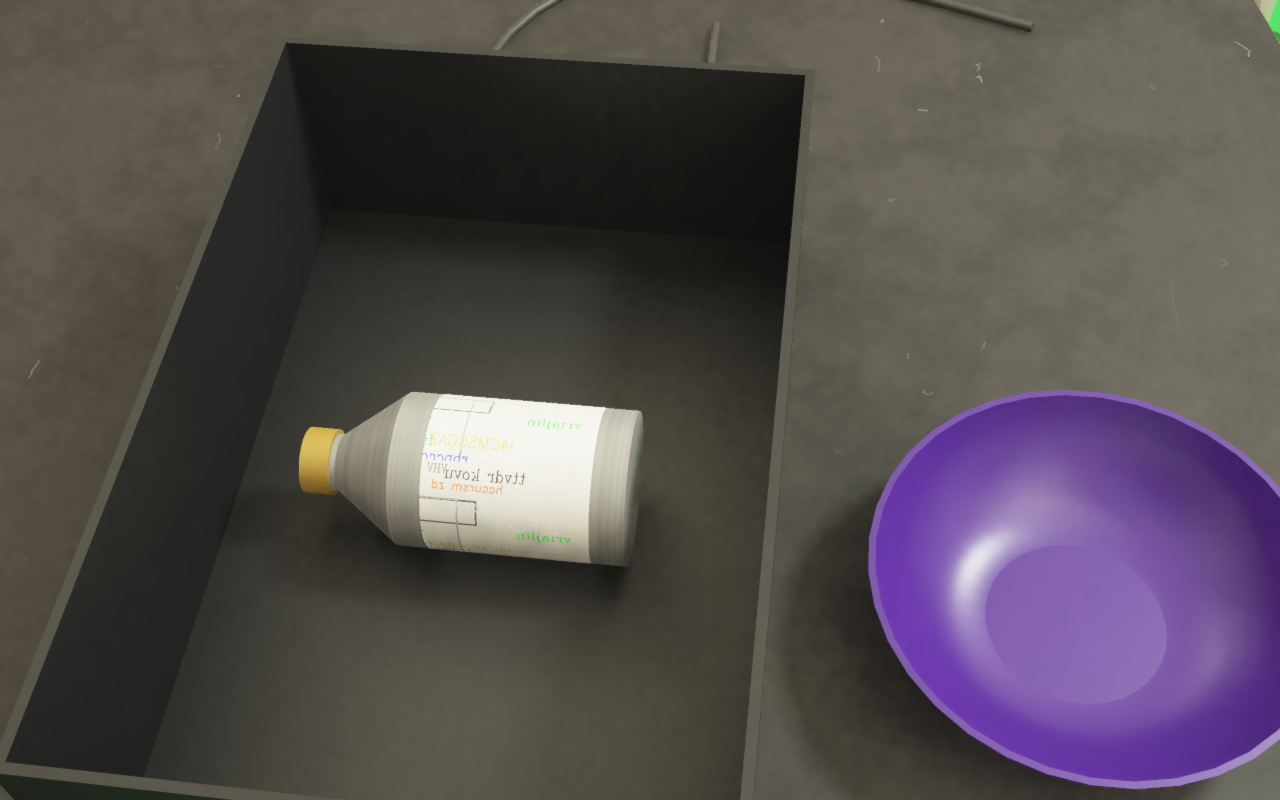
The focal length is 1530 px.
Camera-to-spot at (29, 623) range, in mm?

About 693 mm.

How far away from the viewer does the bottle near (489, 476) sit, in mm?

About 653 mm.

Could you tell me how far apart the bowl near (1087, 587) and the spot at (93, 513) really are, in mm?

About 423 mm.

